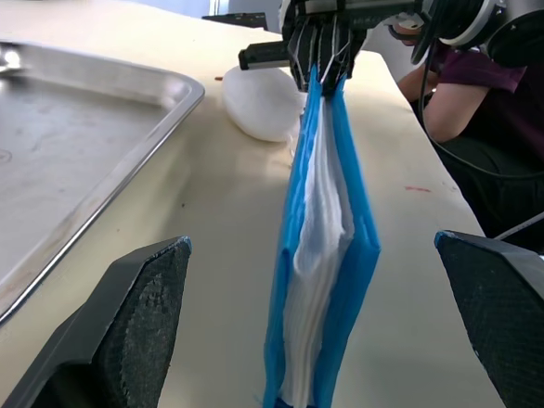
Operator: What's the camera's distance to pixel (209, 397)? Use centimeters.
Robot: It's roughly 12.6 centimeters from the lens.
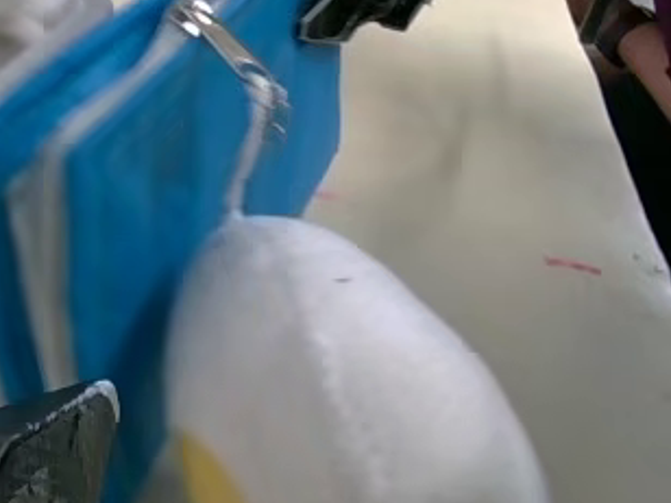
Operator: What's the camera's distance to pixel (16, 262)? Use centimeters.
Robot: It's roughly 12.6 centimeters from the lens.
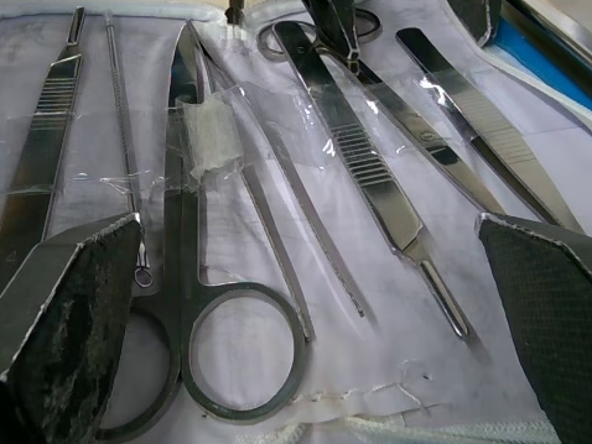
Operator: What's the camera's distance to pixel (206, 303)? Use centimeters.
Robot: It's roughly 9.4 centimeters from the lens.
